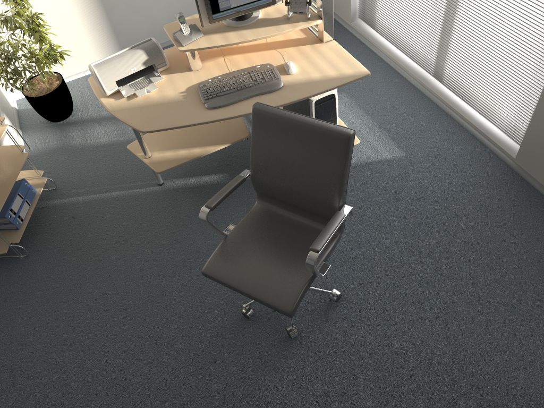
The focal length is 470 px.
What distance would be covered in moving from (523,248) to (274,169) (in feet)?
5.08

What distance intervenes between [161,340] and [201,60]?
1657 millimetres

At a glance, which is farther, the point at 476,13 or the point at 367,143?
the point at 367,143

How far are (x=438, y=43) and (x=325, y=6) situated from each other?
1.07 meters

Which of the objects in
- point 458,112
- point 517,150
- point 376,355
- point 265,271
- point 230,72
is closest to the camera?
point 265,271

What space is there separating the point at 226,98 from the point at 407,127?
1448 mm

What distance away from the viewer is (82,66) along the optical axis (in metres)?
4.27

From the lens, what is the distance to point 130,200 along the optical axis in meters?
3.27

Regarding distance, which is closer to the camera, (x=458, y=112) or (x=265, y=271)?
(x=265, y=271)

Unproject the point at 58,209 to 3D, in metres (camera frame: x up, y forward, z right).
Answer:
(-0.04, 3.29, -1.49)

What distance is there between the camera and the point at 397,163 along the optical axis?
10.5ft

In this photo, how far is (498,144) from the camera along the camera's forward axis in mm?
3121

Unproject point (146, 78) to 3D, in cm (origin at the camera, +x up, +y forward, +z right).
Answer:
(77, 288, -77)

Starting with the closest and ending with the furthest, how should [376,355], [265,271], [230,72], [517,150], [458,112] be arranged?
[265,271] → [376,355] → [230,72] → [517,150] → [458,112]

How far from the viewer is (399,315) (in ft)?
8.23

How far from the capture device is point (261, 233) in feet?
7.58

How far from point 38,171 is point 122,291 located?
3.82 ft

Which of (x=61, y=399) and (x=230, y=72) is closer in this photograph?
(x=61, y=399)

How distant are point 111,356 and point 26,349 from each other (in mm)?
518

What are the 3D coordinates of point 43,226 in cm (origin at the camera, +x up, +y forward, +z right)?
(-15, 321, -156)

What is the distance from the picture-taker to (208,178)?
331cm

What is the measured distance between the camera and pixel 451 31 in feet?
10.4

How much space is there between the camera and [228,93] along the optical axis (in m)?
2.67
